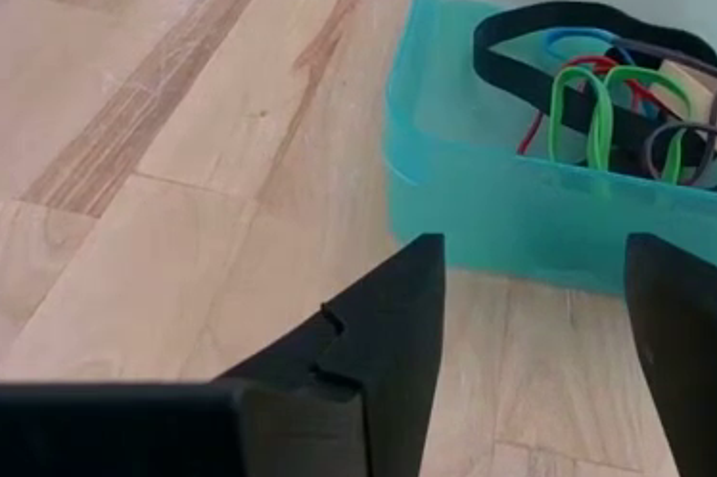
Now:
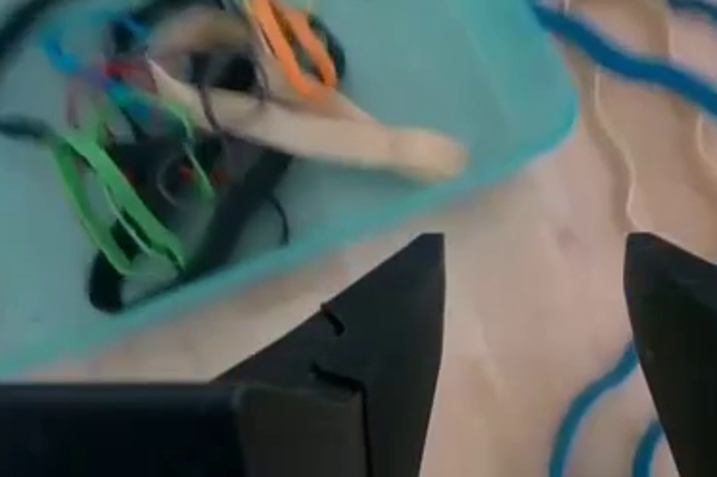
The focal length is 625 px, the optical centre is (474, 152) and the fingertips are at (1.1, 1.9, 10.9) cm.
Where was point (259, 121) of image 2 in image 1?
out of view
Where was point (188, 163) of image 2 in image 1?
[674, 141]
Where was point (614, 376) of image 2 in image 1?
out of view
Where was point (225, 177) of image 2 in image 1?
[699, 182]
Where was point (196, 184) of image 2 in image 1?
[670, 159]
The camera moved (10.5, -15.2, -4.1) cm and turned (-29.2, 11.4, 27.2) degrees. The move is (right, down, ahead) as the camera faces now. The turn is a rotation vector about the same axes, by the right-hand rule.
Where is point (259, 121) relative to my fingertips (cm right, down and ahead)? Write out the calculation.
Match in image 1: out of view, so can't triangulate
Depth ≈ 25.1 cm
Right of the camera = (x − centre x) × depth / focal length = (259 − 474) × 25.1 / 625 = -8.6 cm
Down from the camera = (y − centre y) × depth / focal length = (121 − 152) × 25.1 / 625 = -1.2 cm
From the fingertips = (right, down, depth) − fingertips = (-8.6, -1.2, 25.1) − (1.1, 1.9, 10.9) = (-9.7, -3.1, 14.2) cm
Between the fingers? no
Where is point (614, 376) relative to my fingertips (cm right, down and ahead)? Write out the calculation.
Match in image 1: out of view, so can't triangulate
Depth ≈ 27.1 cm
Right of the camera = (x − centre x) × depth / focal length = (614 − 474) × 27.1 / 625 = 6.1 cm
Down from the camera = (y − centre y) × depth / focal length = (376 − 152) × 27.1 / 625 = 9.7 cm
From the fingertips = (right, down, depth) − fingertips = (6.1, 9.7, 27.1) − (1.1, 1.9, 10.9) = (5.0, 7.8, 16.2) cm
Between the fingers? no
